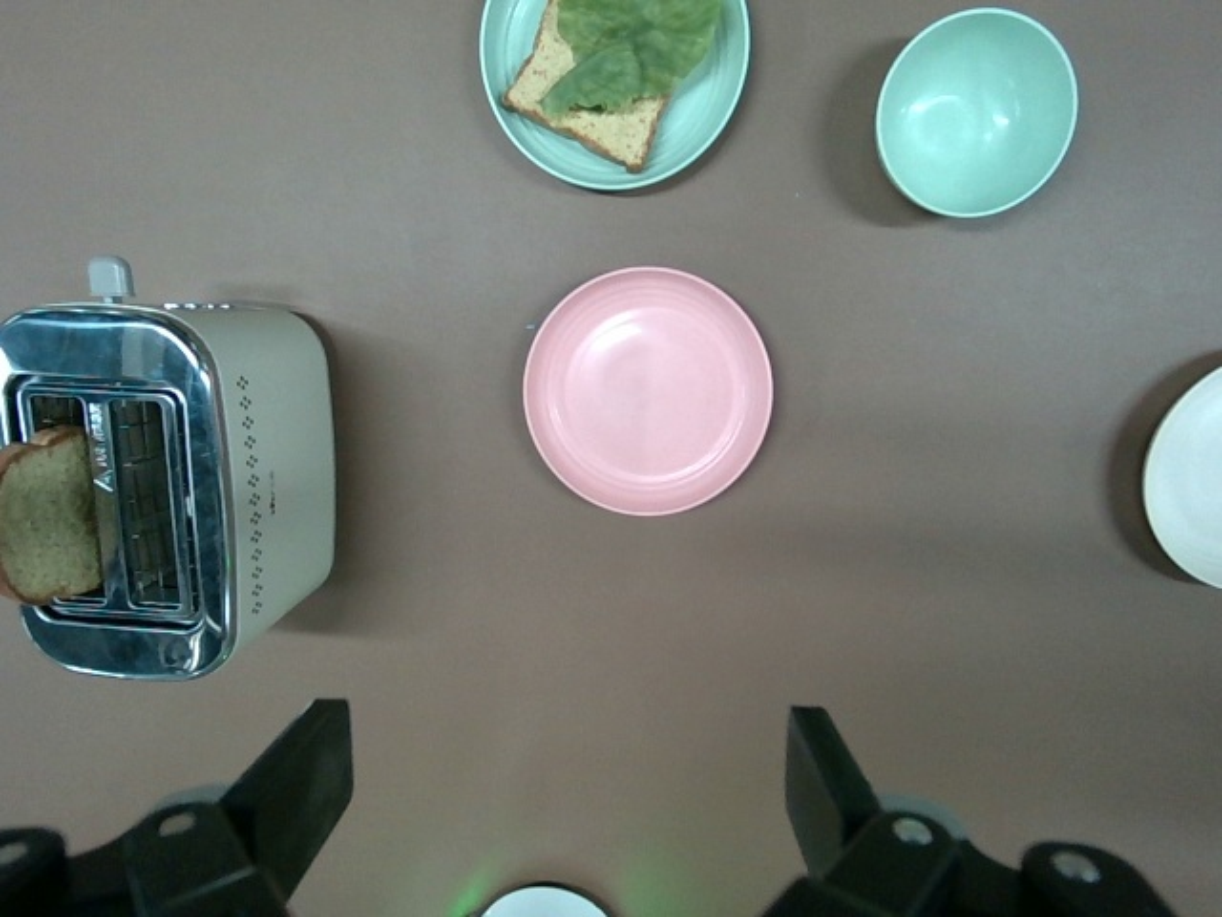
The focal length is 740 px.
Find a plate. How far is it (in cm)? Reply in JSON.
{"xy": [646, 390], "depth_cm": 61.2}
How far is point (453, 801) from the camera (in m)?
0.701
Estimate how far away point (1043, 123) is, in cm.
52.1
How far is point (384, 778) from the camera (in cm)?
70.2
